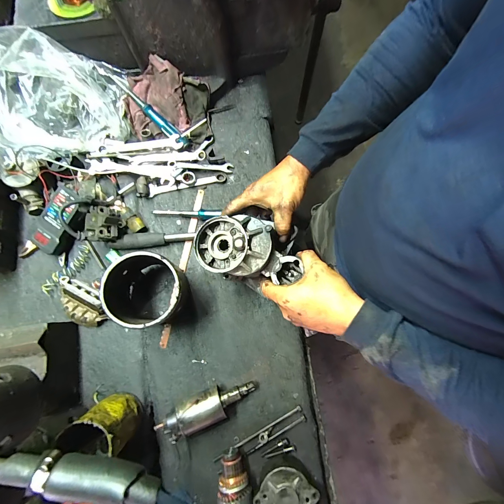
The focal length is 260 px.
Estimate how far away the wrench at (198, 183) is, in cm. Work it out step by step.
Edges: (149, 191), (226, 175)
Actual size across the view ≈ 16.0 cm
Size in the image = √((226 − 149)² + (191 − 175)²) = 79 px
Distance = focal length × actual size / size in the image = 260 × 16.0 / 79 = 52.7 cm
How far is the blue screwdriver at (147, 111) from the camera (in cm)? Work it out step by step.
Edges: (109, 75), (186, 146)
Actual size across the view ≈ 20.5 cm
Size in the image = √((186 − 109)² + (146 − 75)²) = 105 px
Distance = focal length × actual size / size in the image = 260 × 20.5 / 105 = 50.8 cm
